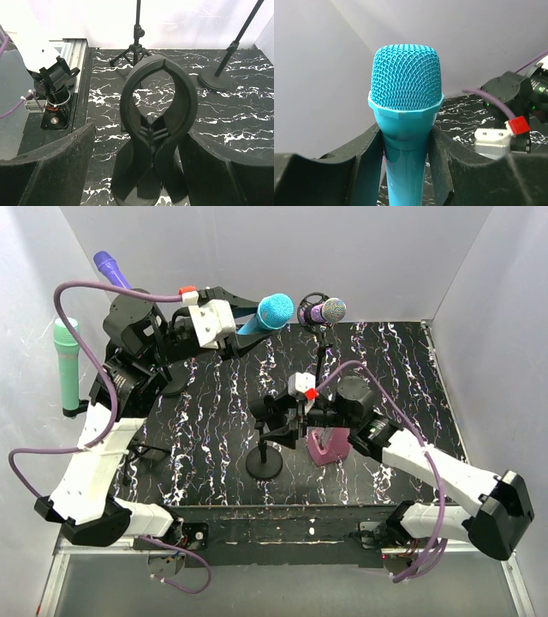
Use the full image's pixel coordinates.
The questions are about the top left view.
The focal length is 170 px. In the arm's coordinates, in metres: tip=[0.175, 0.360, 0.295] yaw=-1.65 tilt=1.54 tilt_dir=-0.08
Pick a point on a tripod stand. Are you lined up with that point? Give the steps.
Tripod stand: at (138, 42)
Spot straight below the gripper: (128, 193)
Error right in the picture ≈ 0.013 m
Error up in the picture ≈ 0.382 m
Picture right, in the arm's axes = (cos(yaw), sin(yaw)) = (cos(-1.65), sin(-1.65)) = (-0.079, -0.997)
Picture up, in the arm's axes = (-sin(yaw), cos(yaw)) = (0.997, -0.079)
Move = error right × picture right + error up × picture up = 0.013 × (-0.079, -0.997) + 0.382 × (0.997, -0.079) = (0.380, -0.043) m
Target = tip + move = (0.175, 0.360) + (0.380, -0.043) = (0.555, 0.317) m
Distance to move = √(0.380² + (-0.043)²) = 0.382 m
Lined up (within 0.02 m)? 0.382 ≥ 0.02, so no
